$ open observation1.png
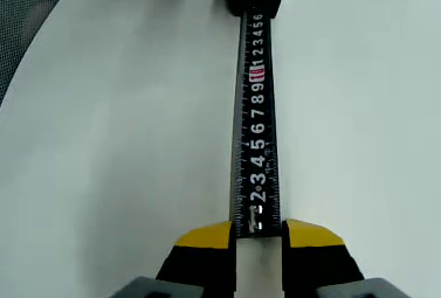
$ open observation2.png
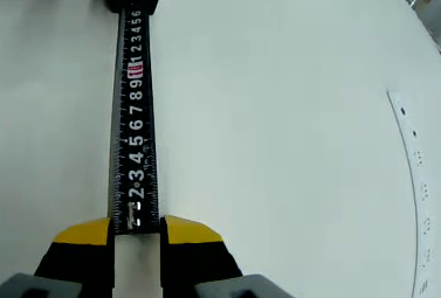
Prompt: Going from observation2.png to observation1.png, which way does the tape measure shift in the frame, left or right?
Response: right

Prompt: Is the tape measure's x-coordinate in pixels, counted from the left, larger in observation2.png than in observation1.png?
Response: no

